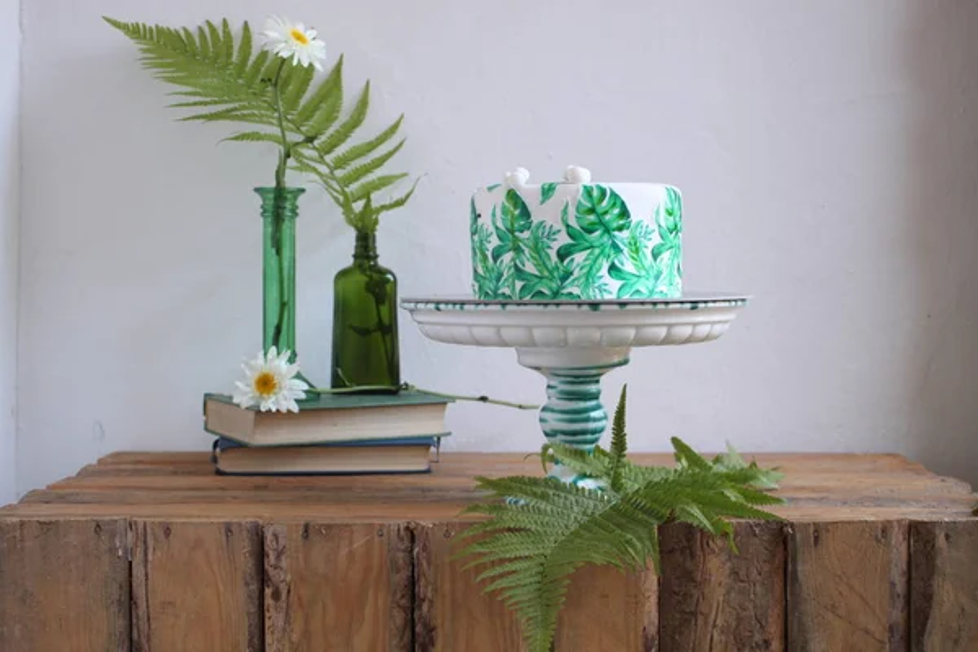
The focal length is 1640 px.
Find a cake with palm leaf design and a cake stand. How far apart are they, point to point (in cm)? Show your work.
Cake with palm leaf design: at (576, 240), depth ≈ 134.9 cm
Cake stand: at (574, 346), depth ≈ 131.5 cm
Difference across the image ≈ 8.7 cm
Depth difference = 134.9 - 131.5 = 3.4 cm
Distance = sqrt(difference across the image^2 + depth difference^2) = sqrt(8.7^2 + 3.4^2) = 9.3 cm
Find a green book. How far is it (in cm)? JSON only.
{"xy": [328, 418], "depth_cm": 150.7}
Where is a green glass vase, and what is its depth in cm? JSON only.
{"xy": [279, 266], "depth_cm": 159.0}
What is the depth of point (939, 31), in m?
1.69
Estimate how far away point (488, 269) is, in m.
1.40
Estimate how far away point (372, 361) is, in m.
1.58
